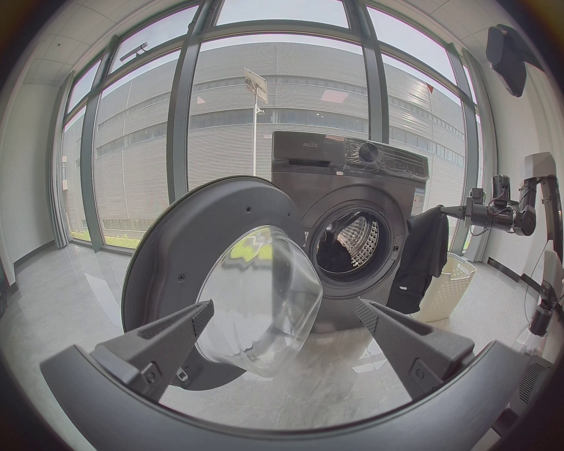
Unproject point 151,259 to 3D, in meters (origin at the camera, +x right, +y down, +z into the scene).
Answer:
(-0.136, 0.036, 0.126)

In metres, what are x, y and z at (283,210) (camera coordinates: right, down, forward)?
(0.004, -0.029, 0.313)

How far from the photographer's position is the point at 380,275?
1.791 feet

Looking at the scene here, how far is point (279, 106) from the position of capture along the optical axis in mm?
937

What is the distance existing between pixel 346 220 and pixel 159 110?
1.576 meters

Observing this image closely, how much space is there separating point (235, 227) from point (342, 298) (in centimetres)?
56.9

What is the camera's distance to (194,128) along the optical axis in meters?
0.960

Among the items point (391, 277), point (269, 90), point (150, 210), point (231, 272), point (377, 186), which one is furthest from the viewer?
point (150, 210)

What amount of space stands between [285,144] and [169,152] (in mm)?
965

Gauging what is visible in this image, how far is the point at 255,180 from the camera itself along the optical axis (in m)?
0.244

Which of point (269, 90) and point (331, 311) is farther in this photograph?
point (269, 90)

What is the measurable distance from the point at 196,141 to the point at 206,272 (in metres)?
1.220

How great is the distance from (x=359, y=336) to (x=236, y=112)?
161.6 cm

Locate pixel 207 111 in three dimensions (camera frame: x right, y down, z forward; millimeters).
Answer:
(-570, -869, 928)

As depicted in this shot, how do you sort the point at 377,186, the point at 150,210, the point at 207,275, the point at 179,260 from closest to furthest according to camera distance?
the point at 179,260 → the point at 207,275 → the point at 377,186 → the point at 150,210

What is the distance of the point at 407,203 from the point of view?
45.4 centimetres

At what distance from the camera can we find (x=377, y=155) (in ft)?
1.294

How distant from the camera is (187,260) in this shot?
0.498ft

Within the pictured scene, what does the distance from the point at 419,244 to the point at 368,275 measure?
274mm

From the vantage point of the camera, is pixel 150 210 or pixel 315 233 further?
pixel 150 210

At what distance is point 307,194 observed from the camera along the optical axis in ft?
1.469

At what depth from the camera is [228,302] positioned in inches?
8.33

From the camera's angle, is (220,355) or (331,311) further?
(331,311)
